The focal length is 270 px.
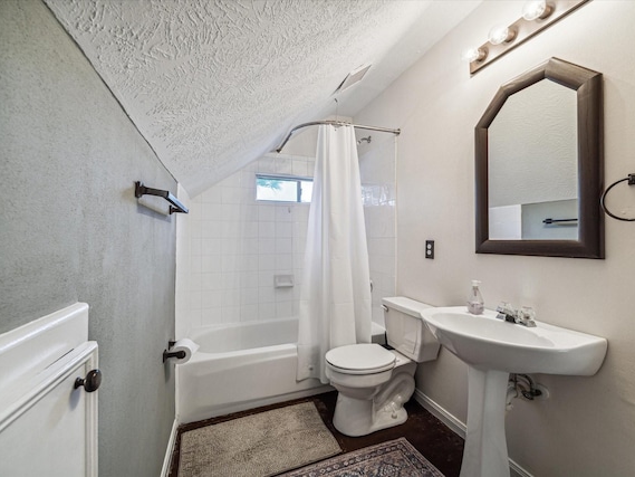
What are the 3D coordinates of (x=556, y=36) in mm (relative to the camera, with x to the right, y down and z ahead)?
(1026, -868, 1160)

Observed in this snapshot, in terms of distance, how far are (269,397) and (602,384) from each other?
1744 millimetres

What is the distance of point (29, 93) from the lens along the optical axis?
0.37 m

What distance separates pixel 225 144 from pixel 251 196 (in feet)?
4.55

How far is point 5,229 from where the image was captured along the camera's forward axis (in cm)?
33

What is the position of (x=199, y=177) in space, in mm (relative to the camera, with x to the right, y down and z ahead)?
(-751, -391, 1710)

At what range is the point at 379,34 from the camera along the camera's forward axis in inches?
44.2

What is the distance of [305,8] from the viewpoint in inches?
23.6

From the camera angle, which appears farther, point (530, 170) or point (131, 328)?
point (530, 170)

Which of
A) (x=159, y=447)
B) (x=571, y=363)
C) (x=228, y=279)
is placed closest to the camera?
(x=571, y=363)

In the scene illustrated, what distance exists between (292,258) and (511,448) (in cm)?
210

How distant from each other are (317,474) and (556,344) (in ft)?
4.02

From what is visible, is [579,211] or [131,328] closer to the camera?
[131,328]

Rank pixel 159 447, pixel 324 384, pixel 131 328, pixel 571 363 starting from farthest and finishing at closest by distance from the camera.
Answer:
pixel 324 384, pixel 159 447, pixel 571 363, pixel 131 328

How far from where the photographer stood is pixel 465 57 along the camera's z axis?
1538mm

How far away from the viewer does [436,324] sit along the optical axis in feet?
3.88

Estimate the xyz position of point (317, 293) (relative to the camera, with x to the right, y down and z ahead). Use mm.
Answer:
(0, 408, 2020)

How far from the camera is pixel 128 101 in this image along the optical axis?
0.66 metres

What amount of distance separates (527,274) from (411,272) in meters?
0.80

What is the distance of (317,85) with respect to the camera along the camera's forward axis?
1216 mm

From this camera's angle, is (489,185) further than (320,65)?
Yes

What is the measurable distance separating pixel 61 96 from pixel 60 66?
0.04 metres

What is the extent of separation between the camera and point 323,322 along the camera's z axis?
6.39 feet
